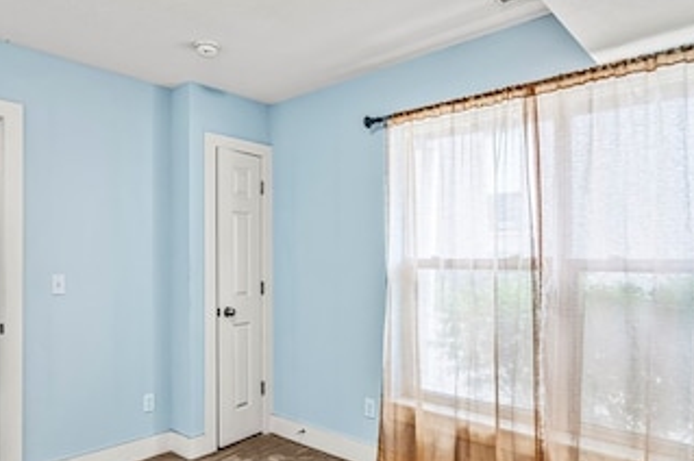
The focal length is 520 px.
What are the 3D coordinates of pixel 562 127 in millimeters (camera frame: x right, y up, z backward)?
(971, 452, -2549)

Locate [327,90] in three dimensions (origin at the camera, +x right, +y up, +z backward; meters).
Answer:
(-0.16, 0.94, -3.74)

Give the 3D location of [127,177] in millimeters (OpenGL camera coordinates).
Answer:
(-1467, 333, -3406)

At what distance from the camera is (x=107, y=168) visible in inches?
130

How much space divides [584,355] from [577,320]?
0.52 feet

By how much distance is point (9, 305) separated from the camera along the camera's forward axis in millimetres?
2753

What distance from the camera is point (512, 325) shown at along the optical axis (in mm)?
2634

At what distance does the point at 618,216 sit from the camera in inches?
92.9

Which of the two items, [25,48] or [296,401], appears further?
[296,401]

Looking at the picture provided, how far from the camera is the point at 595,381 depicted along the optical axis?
2.35 m

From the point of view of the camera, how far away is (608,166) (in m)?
2.41

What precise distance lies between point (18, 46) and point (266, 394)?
2.76 m

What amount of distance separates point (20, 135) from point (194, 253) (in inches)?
47.9

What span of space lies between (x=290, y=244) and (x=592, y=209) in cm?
210

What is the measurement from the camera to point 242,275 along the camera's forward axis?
12.4ft

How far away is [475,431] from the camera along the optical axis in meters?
2.74

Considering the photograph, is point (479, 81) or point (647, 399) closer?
point (647, 399)

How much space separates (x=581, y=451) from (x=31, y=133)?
331 centimetres

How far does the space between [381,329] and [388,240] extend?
590 mm

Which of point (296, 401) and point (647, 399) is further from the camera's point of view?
point (296, 401)

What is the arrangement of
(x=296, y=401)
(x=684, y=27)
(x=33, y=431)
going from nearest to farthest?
1. (x=684, y=27)
2. (x=33, y=431)
3. (x=296, y=401)

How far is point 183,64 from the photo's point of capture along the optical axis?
3.23 metres

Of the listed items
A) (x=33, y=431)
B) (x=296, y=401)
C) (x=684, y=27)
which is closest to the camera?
(x=684, y=27)
